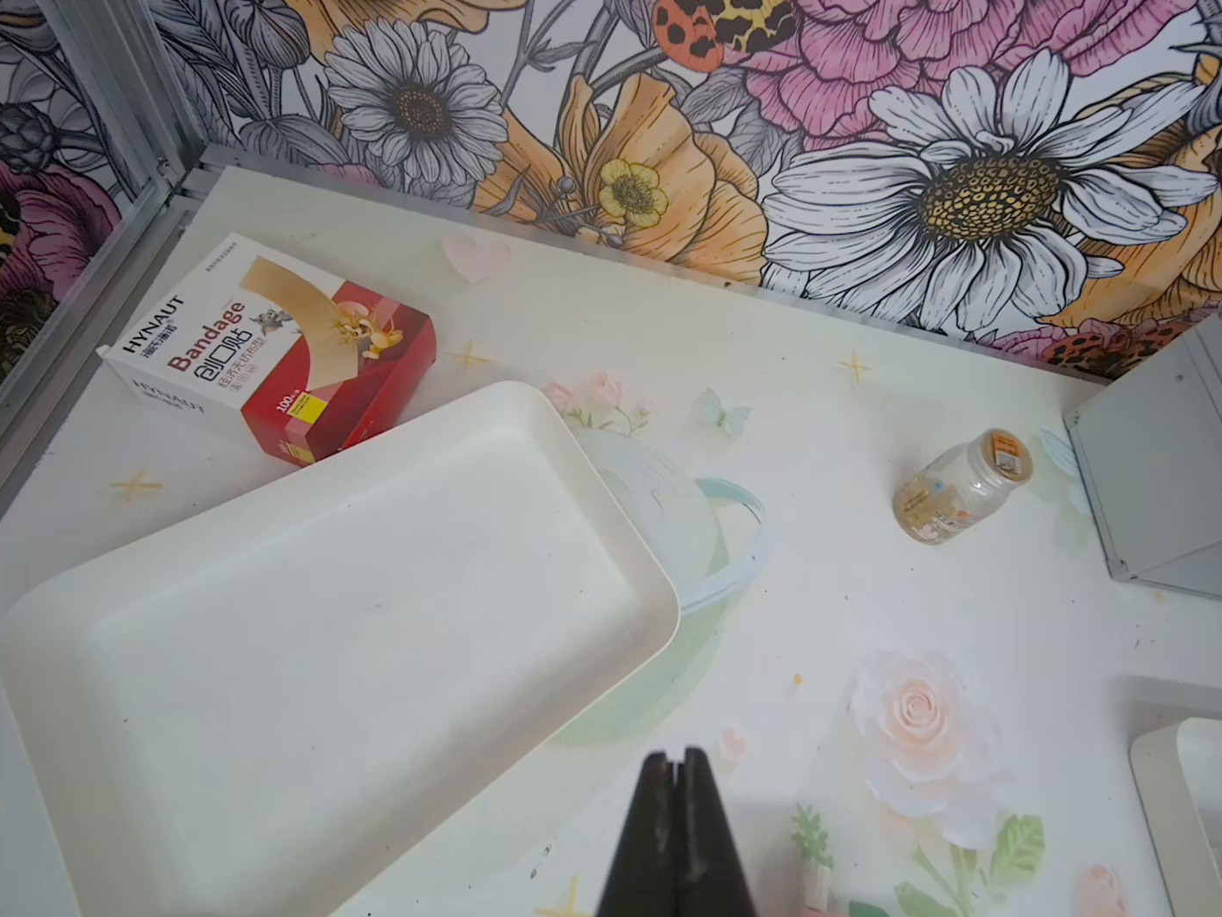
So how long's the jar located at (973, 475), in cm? around 10.2 cm
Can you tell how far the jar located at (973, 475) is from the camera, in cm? around 39.8 cm
